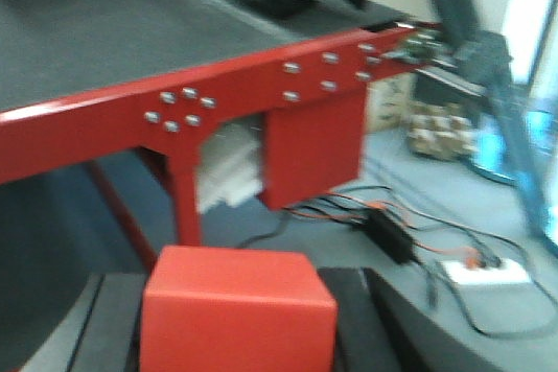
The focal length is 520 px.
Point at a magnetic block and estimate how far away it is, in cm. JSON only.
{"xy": [236, 340], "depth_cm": 9.2}
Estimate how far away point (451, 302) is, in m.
1.441
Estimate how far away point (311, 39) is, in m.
0.934
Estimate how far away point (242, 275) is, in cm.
10.0
